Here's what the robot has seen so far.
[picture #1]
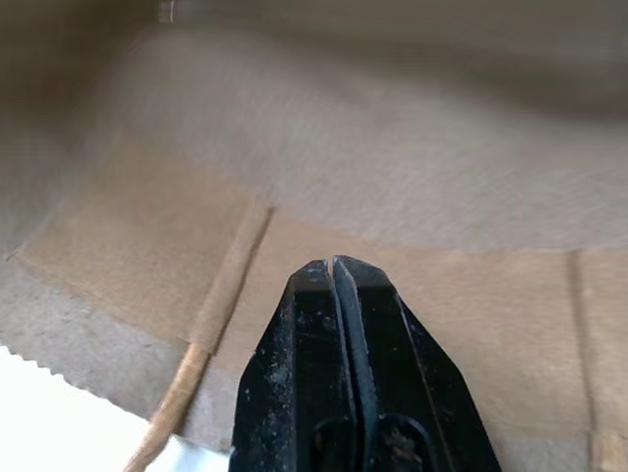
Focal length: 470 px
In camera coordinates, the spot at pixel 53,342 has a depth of 3.9 inches.
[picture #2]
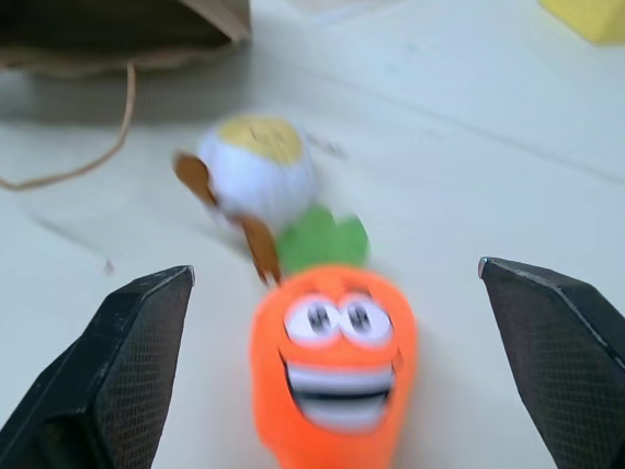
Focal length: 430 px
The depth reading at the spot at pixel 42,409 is 2.2 inches.
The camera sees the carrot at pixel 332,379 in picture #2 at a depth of 5.4 inches.
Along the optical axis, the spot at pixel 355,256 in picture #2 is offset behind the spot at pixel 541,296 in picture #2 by 4.5 inches.
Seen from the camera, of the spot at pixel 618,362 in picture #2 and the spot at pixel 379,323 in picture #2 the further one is the spot at pixel 379,323 in picture #2.
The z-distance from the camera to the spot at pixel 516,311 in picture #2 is 3.5 inches.
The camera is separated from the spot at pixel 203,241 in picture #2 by 9.0 inches.
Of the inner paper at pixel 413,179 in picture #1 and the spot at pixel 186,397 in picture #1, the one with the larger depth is the inner paper at pixel 413,179 in picture #1.
